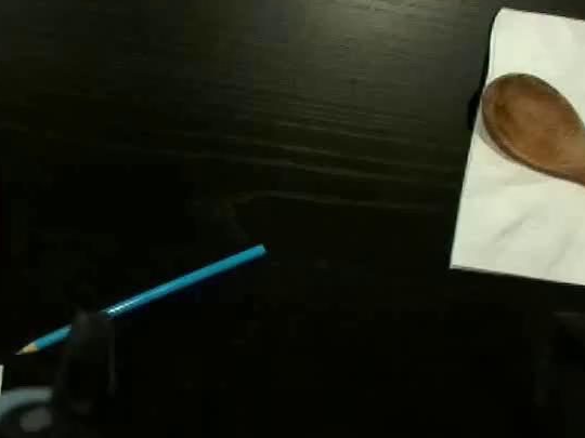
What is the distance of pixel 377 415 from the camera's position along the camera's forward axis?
547 millimetres

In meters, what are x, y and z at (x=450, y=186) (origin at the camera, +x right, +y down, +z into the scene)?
(0.101, -0.021, 0.543)

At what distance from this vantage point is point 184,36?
50.0 cm

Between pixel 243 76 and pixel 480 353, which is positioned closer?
pixel 243 76

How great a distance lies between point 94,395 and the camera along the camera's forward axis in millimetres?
122

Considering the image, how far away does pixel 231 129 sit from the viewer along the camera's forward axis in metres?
0.511

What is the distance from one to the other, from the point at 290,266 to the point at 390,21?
0.551 feet

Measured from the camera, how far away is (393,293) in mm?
542

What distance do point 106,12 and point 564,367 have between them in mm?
402

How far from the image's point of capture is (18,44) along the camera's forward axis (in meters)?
0.480

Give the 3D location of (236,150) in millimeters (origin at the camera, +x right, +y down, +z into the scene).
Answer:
(-37, -44, 512)

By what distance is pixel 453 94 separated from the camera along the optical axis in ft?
1.765

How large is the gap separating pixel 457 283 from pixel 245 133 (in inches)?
6.86

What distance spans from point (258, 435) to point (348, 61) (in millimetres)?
253

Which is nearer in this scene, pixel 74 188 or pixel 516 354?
pixel 74 188

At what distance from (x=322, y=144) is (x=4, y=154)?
0.203m

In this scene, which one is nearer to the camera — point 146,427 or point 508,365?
point 146,427

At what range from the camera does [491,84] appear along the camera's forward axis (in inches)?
21.14

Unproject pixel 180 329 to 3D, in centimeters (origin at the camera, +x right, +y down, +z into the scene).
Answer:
(-7.4, 7.3, 51.5)

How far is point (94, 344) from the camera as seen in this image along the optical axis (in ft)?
0.449

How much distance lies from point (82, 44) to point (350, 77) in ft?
0.559
